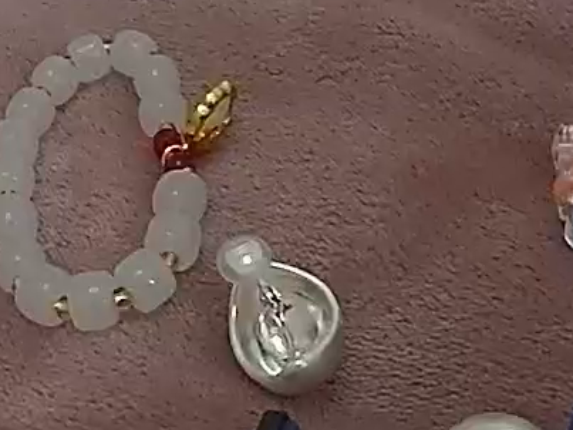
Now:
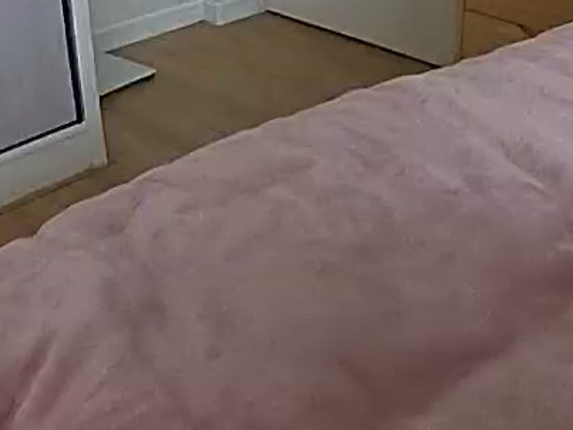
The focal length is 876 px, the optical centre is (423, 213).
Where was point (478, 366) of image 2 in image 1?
out of view
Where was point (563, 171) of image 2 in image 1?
out of view
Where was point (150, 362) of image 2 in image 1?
out of view
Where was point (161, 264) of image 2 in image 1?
out of view
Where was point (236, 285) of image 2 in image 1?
out of view
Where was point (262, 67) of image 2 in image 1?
out of view
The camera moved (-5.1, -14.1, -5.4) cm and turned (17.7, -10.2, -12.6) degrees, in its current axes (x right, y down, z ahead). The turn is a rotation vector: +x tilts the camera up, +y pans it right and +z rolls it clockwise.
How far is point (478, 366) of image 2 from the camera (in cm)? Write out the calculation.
Match in image 1: out of view, so can't triangulate
Estimated depth ~ 39.4 cm
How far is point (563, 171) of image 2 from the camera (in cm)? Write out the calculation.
Match in image 1: out of view, so can't triangulate
Estimated depth ~ 53.6 cm
